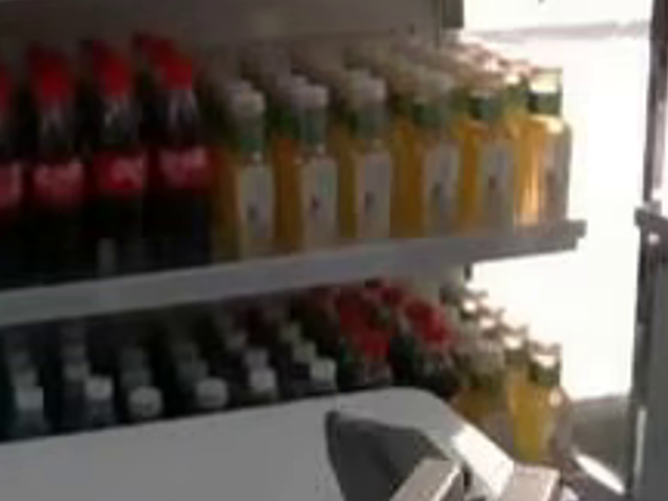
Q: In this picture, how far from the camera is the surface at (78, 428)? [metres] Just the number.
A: 1.16
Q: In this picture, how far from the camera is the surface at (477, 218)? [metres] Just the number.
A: 1.29
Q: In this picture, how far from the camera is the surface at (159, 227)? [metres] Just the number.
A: 1.17
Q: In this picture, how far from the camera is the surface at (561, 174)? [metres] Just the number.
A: 1.31
